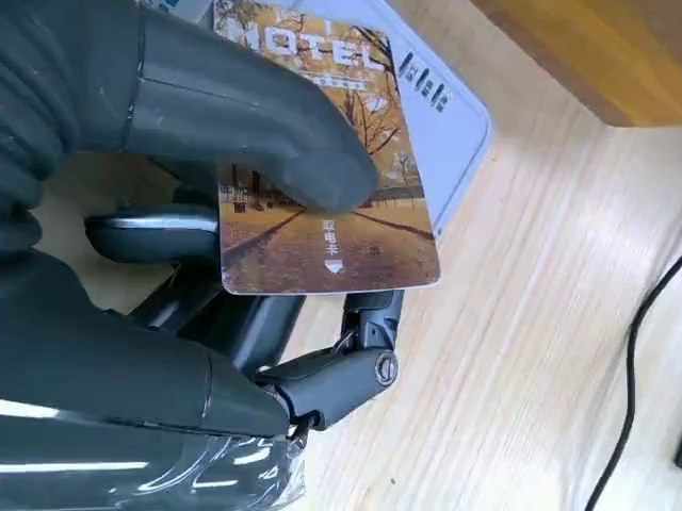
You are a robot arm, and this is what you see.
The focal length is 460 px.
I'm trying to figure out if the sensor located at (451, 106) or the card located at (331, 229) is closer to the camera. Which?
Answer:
the card
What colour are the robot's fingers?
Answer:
Dark grey to black
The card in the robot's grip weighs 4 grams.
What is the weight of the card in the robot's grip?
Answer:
The card weighs 4 grams.
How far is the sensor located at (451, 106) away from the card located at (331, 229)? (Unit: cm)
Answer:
8.6 cm
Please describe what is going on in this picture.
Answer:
A dark robotic hand is gripping a hotel card printed with an autumn scene of trees. Behind the card is a pale plastic object with small slots, resting on a light wood-grain surface. A black cable runs along the right side, and a brown wooden object is in the top right corner.
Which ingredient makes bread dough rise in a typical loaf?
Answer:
Yeast
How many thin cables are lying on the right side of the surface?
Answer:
There is one thin cable on the right side.
